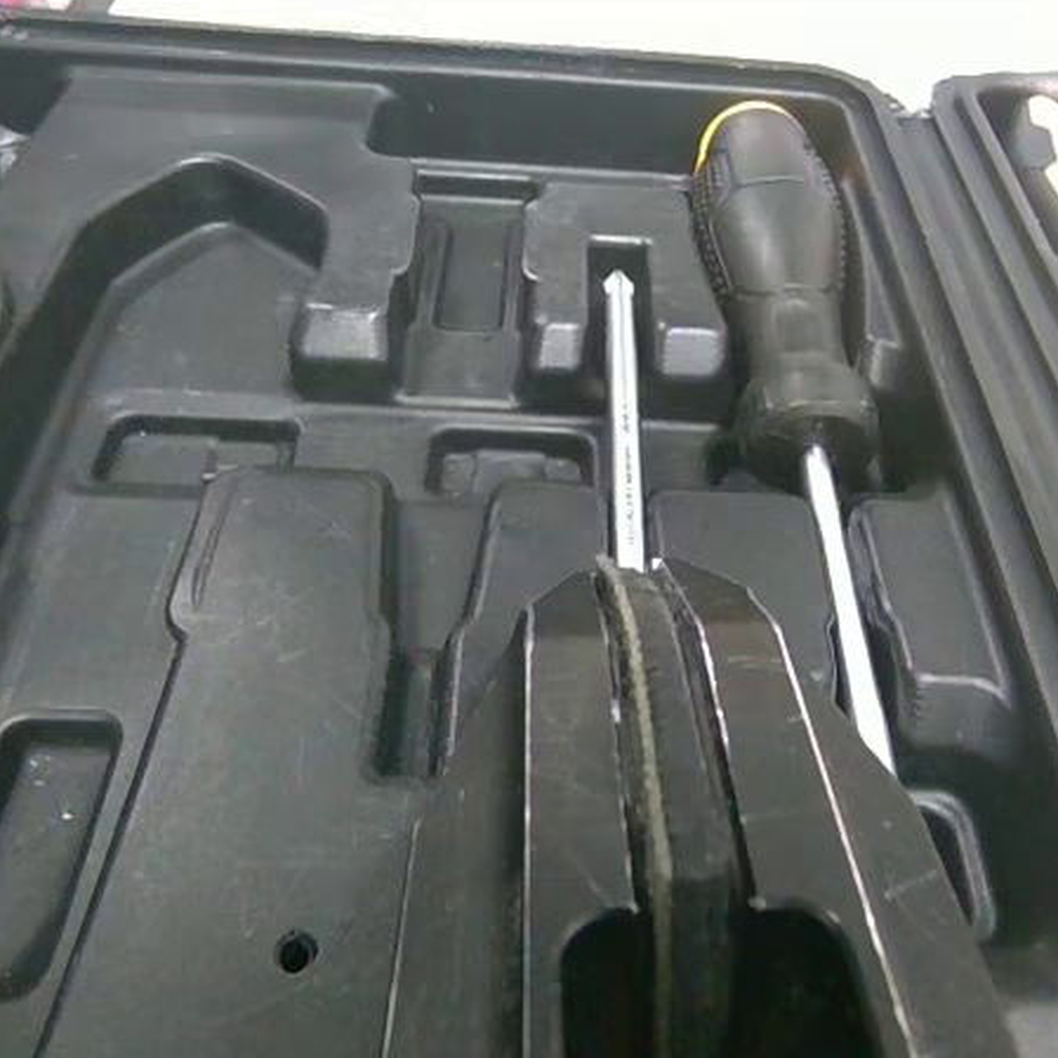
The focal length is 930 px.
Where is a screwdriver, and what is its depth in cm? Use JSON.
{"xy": [769, 210], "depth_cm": 15.3}
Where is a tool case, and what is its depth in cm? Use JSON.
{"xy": [225, 752], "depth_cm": 9.7}
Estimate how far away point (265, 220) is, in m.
0.165
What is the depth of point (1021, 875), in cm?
10.0
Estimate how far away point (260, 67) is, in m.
0.177
